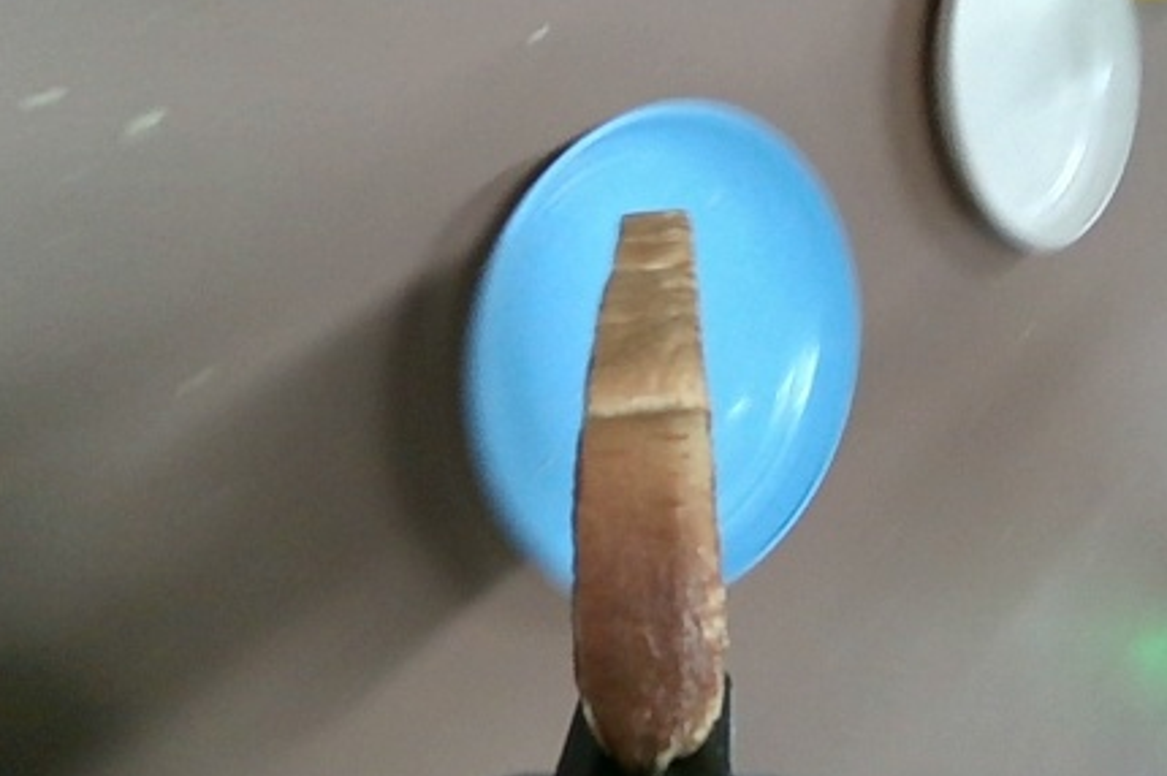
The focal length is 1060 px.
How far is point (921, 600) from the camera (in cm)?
58.9
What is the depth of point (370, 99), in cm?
35.7
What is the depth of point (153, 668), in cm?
32.5
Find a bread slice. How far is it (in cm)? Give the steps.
Position in the image: (647, 568)
Edges: (576, 492), (712, 492)
Size in pixels = 712 - 576 = 136 px
True size ≈ 1.8 cm
Depth = focal length · true size / size in pixels = 1060 · 1.8 / 136 = 14.0 cm
